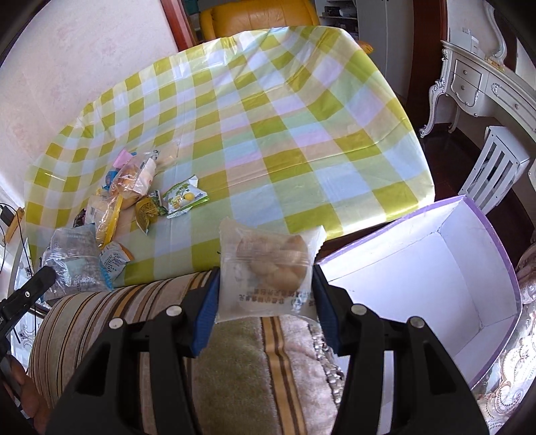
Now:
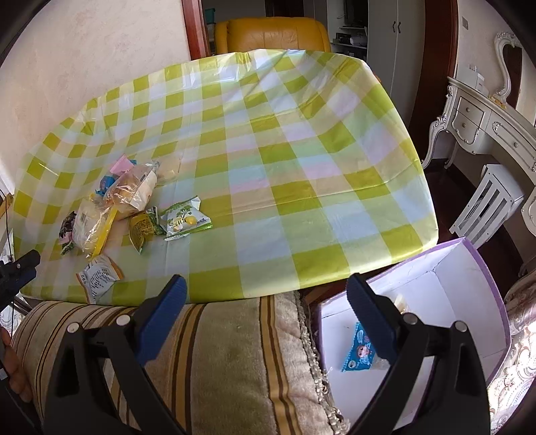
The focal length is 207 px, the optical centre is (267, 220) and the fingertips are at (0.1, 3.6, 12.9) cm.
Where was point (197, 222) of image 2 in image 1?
[195, 197]
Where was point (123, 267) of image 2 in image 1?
[132, 250]
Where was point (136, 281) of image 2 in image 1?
[145, 261]
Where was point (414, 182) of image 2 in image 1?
[405, 140]
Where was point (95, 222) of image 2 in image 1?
[104, 212]
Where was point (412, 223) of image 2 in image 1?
[405, 180]
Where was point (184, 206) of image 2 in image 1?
[182, 185]
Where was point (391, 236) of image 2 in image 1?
[384, 193]
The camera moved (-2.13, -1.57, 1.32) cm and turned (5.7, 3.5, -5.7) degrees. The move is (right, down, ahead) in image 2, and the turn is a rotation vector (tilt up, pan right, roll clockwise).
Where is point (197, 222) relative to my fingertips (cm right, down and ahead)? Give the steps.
In image 1: (195, 197)
Lens distortion: small
Corrected for the turn = (195, 197) rotated by (-5.7, -3.5, 5.7) degrees = (183, 210)
Parallax in x = 183 - 197 = -14 px
Pixels from centre = 183 - 267 = -84 px
Depth = (focal length · move right - pixels from centre · move ahead) / parallax = (207 · (-2.13) - (-84) · 1.32) / (-14) = (-440.91 - (-110.88)) / (-14) = -330.03 / (-14) = 23.6 cm
Right of the camera ≈ -8.2 cm
Down from the camera ≈ 0.2 cm
Offset = (right, down, depth) - fingertips = (-8.2, 0.2, 23.6) - (0.1, 3.6, 12.9) = (-8.3, -3.4, 10.7) cm
Would closing now pinch that exact spot? no
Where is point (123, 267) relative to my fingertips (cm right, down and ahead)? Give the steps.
In image 1: (132, 250)
Lens distortion: too large to triangulate
Estimated depth ≈ 21.8 cm
Right of the camera ≈ -18.9 cm
Down from the camera ≈ 6.2 cm
Offset = (right, down, depth) - fingertips = (-18.9, 6.2, 21.8) - (0.1, 3.6, 12.9) = (-19.0, 2.6, 8.9) cm
Would closing now pinch that exact spot? no
